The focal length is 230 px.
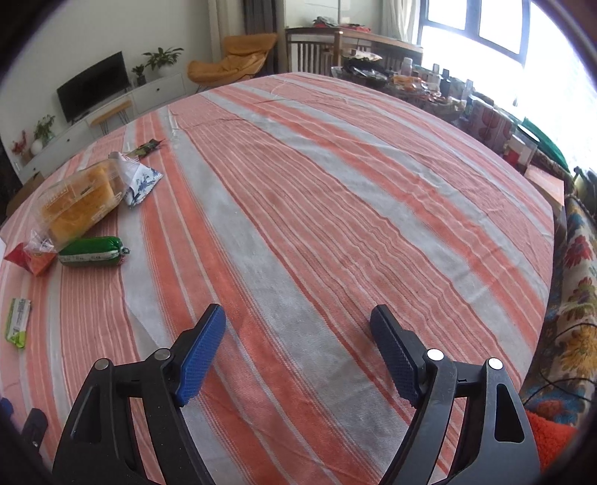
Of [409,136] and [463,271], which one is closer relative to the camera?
[463,271]

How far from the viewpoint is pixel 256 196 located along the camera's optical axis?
0.599 ft

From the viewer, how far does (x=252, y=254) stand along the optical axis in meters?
0.148

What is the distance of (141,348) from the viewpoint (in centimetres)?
10.7

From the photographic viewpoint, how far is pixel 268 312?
0.124 meters

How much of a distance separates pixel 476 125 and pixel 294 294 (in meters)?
0.700

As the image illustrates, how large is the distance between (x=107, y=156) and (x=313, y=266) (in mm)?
402

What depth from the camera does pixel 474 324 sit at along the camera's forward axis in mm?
109

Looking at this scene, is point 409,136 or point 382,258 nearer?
point 382,258

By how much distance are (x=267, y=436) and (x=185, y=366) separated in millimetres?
58

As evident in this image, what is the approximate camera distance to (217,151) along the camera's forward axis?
0.235m

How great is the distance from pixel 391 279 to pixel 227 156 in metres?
0.200

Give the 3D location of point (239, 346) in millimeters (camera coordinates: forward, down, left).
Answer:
(112, 53, 30)

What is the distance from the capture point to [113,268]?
0.142m

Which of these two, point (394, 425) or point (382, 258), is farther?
point (382, 258)

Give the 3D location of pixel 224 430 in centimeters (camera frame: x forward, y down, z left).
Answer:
(8.3, 9.1, 3.5)

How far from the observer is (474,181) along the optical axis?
0.666 feet
